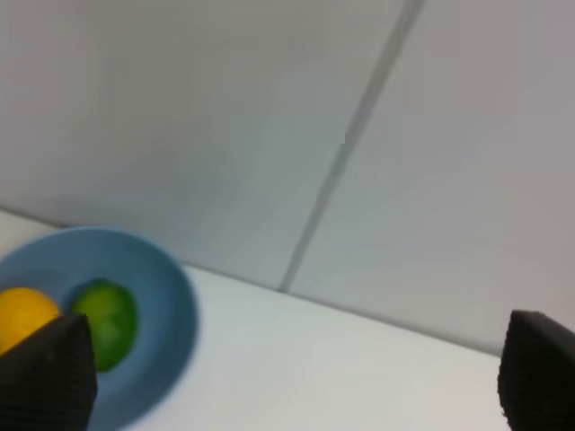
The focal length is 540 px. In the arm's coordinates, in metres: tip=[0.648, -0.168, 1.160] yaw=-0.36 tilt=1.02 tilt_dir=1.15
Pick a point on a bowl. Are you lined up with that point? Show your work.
Bowl: at (165, 309)
Where the gripper would land, going straight down: below the image
Gap right in the image ≈ -0.080 m
Gap up in the image ≈ 0.184 m
Image right, in the arm's axes = (cos(yaw), sin(yaw)) = (cos(-0.36), sin(-0.36)) = (0.936, -0.352)
Image up, in the arm's axes = (-sin(yaw), cos(yaw)) = (0.352, 0.936)
Move = gap right * image right + gap up * image up = -0.080 * (0.936, -0.352) + 0.184 * (0.352, 0.936) = (-0.010, 0.200) m
Goal = tip + move = (0.648, -0.168) + (-0.010, 0.200) = (0.638, 0.032) m
Length of the move = sqrt((-0.010)^2 + 0.200^2) = 0.200 m
Lined up (within 0.02 m)? 0.200 >= 0.02, so no
